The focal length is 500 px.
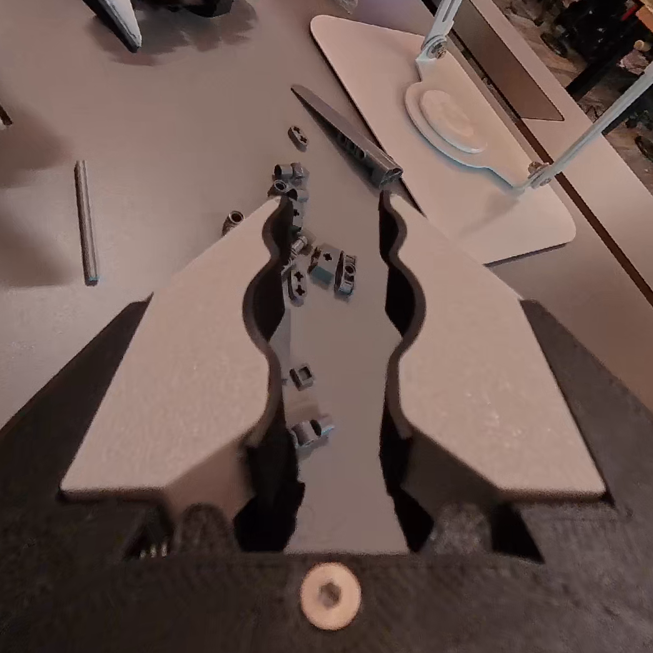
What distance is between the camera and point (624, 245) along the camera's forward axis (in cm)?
42.5

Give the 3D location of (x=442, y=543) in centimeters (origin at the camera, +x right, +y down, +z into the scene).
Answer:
(1.3, 2.4, 6.1)

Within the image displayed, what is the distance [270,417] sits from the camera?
0.075 meters

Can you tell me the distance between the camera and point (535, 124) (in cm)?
46.1

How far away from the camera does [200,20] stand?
28.5 cm

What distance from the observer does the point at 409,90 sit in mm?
352

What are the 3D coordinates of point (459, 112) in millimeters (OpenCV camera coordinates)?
(105, -168, 369)

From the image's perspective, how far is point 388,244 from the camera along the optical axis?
0.410 ft

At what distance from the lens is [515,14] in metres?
3.238

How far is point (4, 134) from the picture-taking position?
193 millimetres

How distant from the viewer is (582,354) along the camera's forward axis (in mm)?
84

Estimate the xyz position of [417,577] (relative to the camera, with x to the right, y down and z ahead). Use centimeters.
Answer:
(0.9, 2.5, 5.5)
